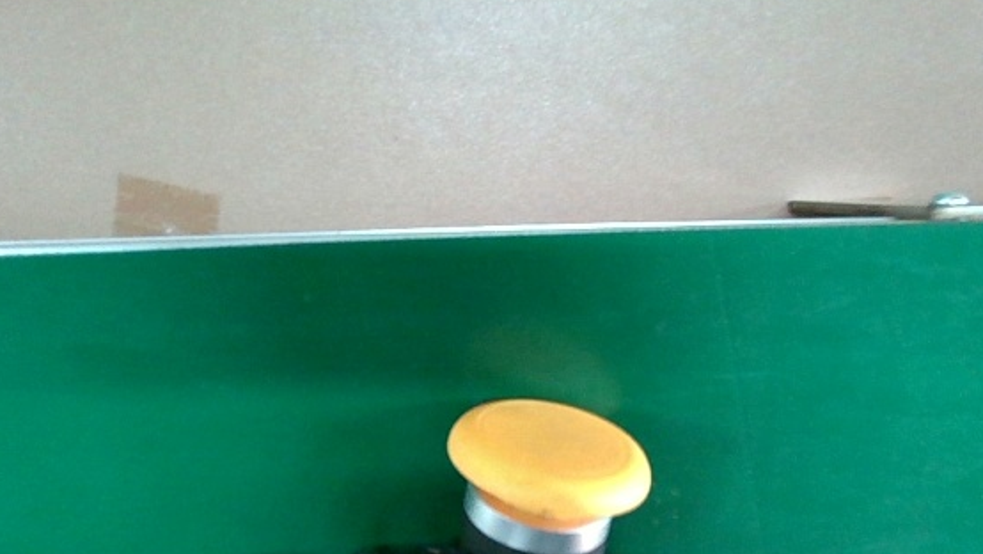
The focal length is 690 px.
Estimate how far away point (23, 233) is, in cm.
19.9
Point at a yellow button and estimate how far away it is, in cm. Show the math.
Pixel: (552, 466)
Opposite edges: (455, 464), (648, 464)
Apparent size = 648 − 455 = 193 px
Real size ≈ 3.6 cm
Depth = focal length × real size / apparent size = 690 × 3.6 / 193 = 12.9 cm
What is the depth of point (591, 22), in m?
0.193
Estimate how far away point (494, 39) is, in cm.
19.3
